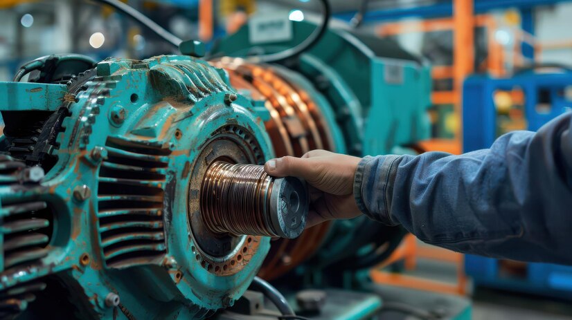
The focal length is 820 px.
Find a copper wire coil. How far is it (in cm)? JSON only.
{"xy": [288, 140], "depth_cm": 158.6}
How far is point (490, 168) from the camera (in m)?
1.139
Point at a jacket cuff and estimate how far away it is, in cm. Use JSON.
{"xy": [375, 186], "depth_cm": 126.6}
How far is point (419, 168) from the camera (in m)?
1.227
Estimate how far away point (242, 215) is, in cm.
121.8
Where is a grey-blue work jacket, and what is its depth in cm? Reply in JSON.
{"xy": [480, 195], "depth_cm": 114.0}
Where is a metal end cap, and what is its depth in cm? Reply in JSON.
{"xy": [289, 206], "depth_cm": 122.8}
